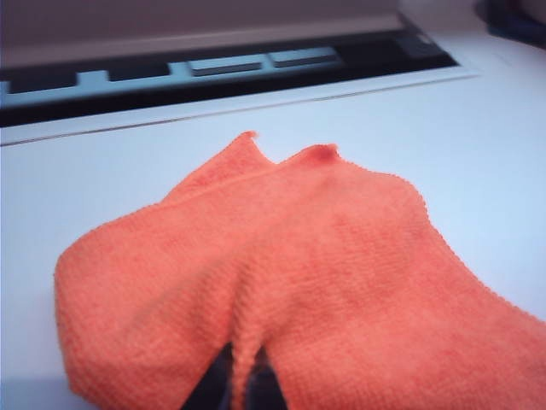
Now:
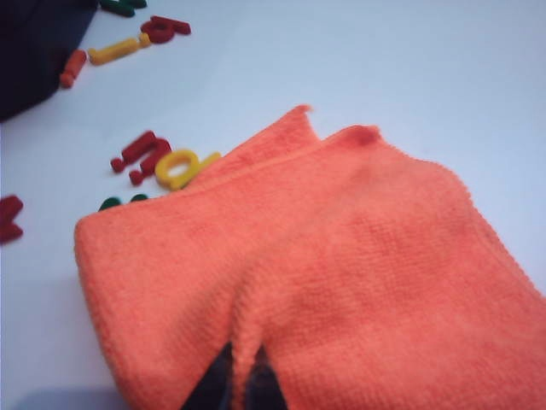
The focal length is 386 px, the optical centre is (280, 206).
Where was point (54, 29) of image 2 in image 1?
out of view
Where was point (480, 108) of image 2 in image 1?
out of view
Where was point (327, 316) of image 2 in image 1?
moved
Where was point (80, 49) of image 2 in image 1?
out of view
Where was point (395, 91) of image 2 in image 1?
out of view
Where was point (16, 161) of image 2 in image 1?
out of view
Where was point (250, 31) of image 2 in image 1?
out of view
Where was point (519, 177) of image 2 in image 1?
out of view
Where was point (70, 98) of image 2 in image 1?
out of view
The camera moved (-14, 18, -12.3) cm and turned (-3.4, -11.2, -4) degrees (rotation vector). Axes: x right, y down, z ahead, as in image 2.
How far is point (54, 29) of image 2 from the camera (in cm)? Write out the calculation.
Same point in image 1: out of view, so can't triangulate
Depth by eye ≈ 23.6 cm
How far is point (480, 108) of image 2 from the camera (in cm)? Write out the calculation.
Same point in image 1: out of view, so can't triangulate
Depth by eye ≈ 22.4 cm
